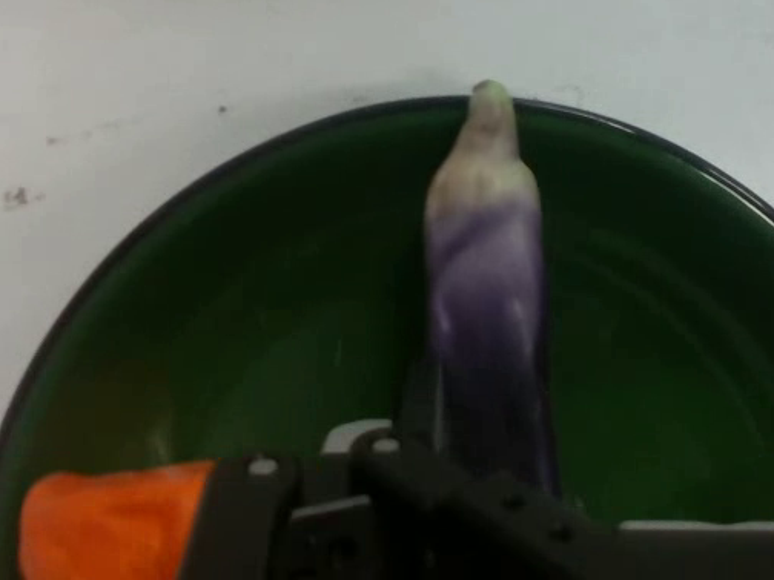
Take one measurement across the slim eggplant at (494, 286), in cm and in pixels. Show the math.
Real size ≈ 2.5 cm
Edge pixels: (430, 291), (542, 284)
Size in pixels = √((542 - 430)² + (291 - 284)²) = 112 px
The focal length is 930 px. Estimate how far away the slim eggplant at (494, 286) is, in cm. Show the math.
Distance from the camera = focal length · real size / size in pixels = 930 · 2.5 / 112 = 20.8 cm
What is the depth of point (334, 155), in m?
0.24
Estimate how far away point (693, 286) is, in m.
0.24
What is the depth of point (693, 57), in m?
0.27
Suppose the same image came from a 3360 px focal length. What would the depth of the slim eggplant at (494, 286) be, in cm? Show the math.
Distance from the camera = focal length · real size / size in pixels = 3360 · 2.5 / 112 = 75.0 cm
